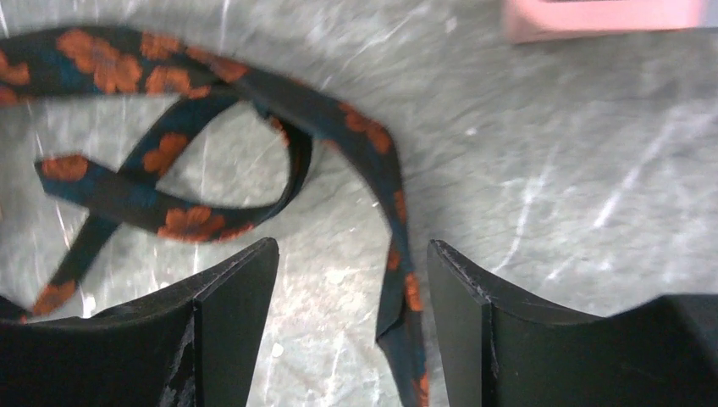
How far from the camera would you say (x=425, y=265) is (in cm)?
25.3

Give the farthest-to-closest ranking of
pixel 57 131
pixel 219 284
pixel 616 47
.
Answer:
1. pixel 57 131
2. pixel 616 47
3. pixel 219 284

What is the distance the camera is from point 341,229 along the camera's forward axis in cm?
26.1

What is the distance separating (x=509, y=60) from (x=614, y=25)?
8.5 cm

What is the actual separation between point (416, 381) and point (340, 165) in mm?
154

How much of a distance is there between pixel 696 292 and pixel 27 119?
501 mm

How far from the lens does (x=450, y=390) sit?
0.365ft

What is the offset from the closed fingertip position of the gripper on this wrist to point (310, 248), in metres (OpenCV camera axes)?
(-0.035, 0.015, 0.118)

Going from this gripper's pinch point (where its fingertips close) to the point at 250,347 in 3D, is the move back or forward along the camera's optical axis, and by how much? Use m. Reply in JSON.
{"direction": "back", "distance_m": 0.034}

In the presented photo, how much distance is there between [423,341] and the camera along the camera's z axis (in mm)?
263

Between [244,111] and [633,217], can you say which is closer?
[633,217]

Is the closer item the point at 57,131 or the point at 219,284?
the point at 219,284

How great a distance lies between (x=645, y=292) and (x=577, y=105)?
12.6 cm

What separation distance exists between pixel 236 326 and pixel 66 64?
10.67 inches

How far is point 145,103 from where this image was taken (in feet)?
0.90

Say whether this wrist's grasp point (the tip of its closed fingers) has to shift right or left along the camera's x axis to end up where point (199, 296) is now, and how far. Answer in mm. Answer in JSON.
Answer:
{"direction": "left", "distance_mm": 33}

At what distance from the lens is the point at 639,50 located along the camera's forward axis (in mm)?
210

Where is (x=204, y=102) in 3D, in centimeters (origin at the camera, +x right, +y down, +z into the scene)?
(-11.0, -6.8, 25.0)

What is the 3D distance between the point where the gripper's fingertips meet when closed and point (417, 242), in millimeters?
111

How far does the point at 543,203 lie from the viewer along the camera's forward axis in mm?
233

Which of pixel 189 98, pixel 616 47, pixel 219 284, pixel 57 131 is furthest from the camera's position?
pixel 57 131

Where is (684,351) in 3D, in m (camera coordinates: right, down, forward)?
(0.030, 0.014, 0.034)

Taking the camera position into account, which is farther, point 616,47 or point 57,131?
point 57,131

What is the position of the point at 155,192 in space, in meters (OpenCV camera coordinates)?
(-0.149, -0.006, 0.259)

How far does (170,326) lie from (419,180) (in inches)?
7.65

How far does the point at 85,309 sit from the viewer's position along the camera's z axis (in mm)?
316

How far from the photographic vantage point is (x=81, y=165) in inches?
9.49
